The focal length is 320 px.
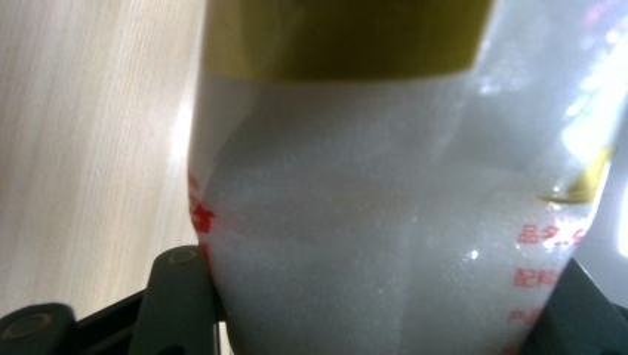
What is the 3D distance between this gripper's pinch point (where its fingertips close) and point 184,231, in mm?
178

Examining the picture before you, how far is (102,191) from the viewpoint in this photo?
17.0 cm

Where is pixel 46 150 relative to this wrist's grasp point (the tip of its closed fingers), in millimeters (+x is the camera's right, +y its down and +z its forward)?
(-124, -18, 26)

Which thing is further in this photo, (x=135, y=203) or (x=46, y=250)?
(x=135, y=203)

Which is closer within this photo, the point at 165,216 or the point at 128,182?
the point at 128,182

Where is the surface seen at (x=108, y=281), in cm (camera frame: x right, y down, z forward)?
(-11.9, 6.1, 18.7)

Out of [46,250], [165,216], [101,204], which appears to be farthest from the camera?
[165,216]

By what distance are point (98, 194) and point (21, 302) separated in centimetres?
5.6

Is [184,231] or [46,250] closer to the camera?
[46,250]

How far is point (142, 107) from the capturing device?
0.18 meters

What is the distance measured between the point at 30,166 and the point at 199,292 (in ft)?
0.39

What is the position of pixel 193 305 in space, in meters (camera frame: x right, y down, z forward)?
(-0.023, 0.025, 0.062)

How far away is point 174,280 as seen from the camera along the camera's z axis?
0.07 metres

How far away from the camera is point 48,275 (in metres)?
0.15

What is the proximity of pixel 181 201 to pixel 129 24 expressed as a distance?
121 millimetres

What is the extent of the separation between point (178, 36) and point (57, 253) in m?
0.14

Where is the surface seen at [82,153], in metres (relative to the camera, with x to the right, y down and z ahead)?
(-0.112, -0.012, 0.154)

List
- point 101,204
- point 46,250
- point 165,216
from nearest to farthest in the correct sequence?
point 46,250 → point 101,204 → point 165,216

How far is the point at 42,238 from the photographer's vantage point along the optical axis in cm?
14.4

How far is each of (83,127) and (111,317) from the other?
122 millimetres

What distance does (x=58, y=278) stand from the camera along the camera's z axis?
155 millimetres

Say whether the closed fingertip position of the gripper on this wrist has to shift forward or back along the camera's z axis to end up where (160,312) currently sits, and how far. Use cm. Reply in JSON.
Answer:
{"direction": "back", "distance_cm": 5.3}

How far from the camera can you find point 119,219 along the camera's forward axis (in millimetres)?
184

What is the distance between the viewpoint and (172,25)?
0.19 metres

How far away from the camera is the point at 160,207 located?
0.713 feet

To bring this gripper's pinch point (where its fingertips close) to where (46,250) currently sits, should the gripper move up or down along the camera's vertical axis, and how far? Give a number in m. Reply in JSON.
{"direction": "down", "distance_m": 0.027}

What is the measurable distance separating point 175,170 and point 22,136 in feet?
0.32
